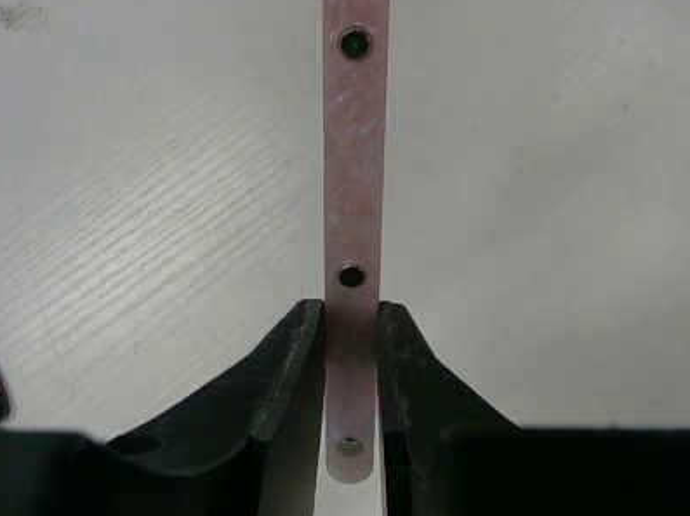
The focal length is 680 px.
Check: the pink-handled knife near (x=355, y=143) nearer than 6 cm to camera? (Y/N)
N
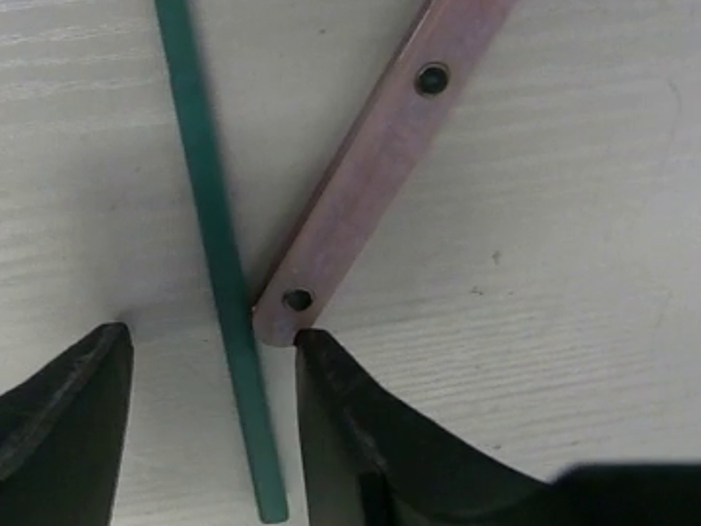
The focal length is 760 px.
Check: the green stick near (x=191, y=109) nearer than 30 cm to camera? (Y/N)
Y
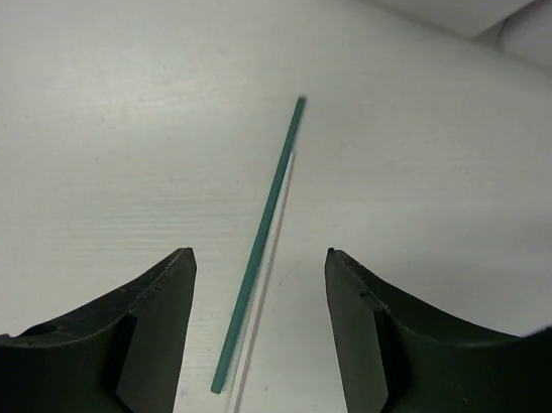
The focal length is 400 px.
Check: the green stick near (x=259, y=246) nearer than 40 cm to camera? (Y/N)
Y
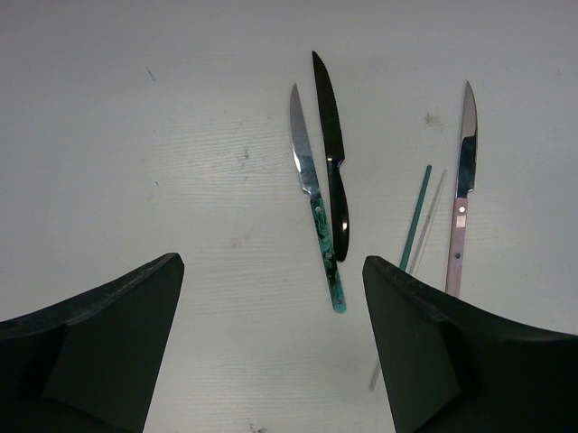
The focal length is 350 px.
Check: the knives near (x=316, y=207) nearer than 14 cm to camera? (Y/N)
N
